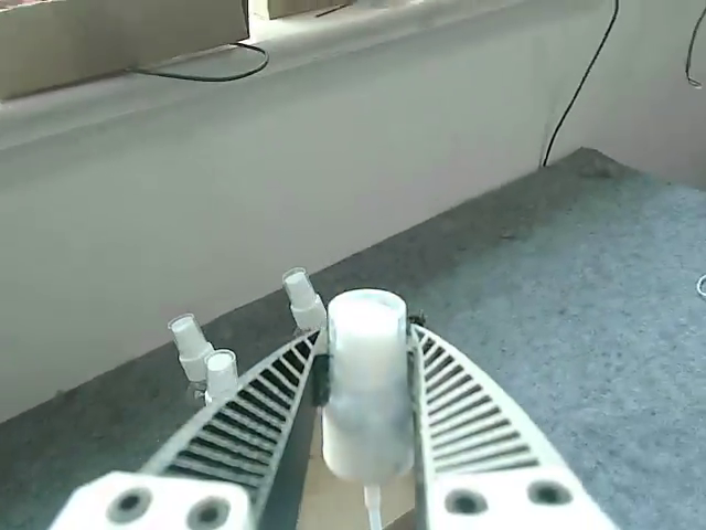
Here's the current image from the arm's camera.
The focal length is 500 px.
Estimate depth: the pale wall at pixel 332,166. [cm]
I'd estimate 53.7 centimetres.
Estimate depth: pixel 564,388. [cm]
I'd estimate 41.4 centimetres.
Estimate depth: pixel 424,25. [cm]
I'd estimate 48.6 centimetres.
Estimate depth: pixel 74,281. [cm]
I'd estimate 44.4 centimetres.
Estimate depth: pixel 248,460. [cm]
I'd estimate 9.0 centimetres.
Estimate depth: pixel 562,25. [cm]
I'd estimate 61.8 centimetres.
